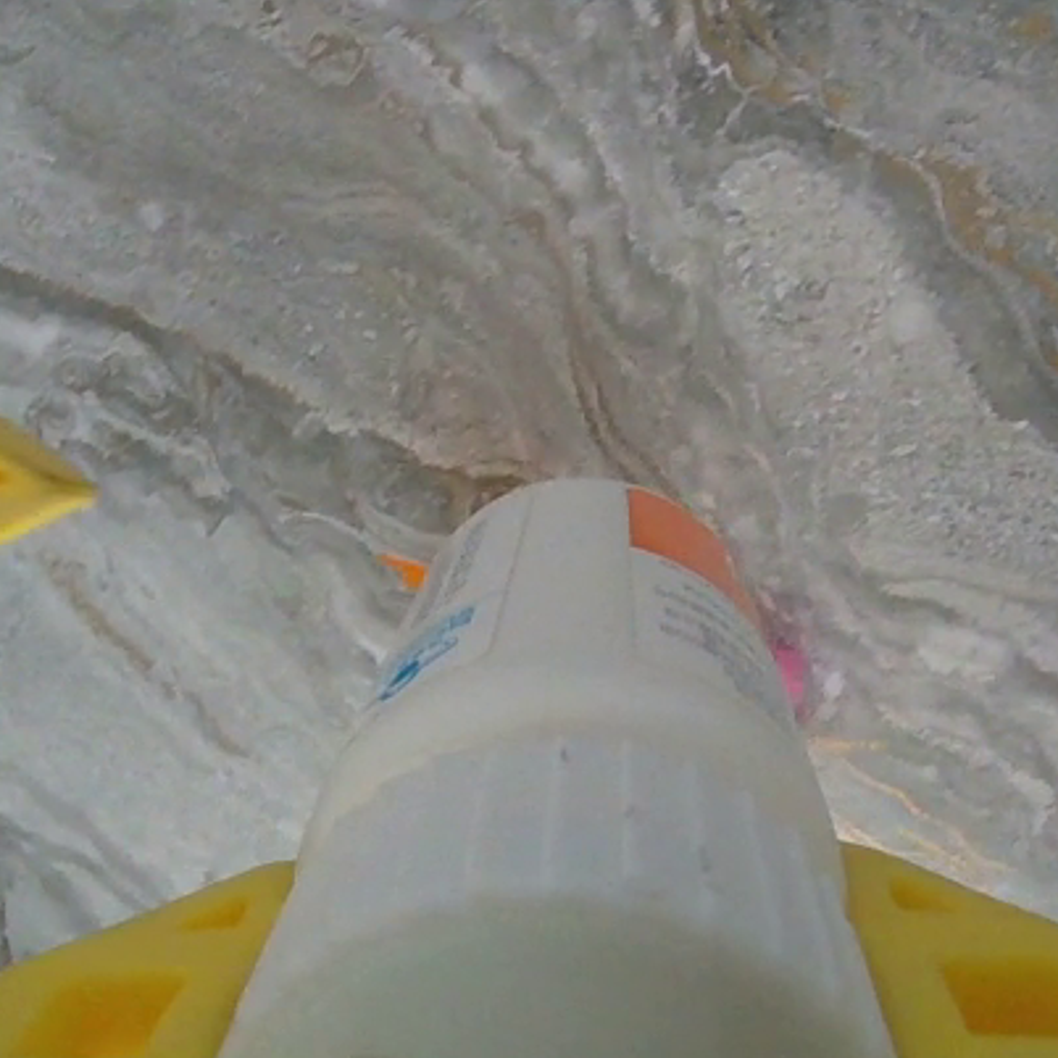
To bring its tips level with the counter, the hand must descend 21.7 centimeters.
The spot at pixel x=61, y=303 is 0.0 centimeters above the counter.
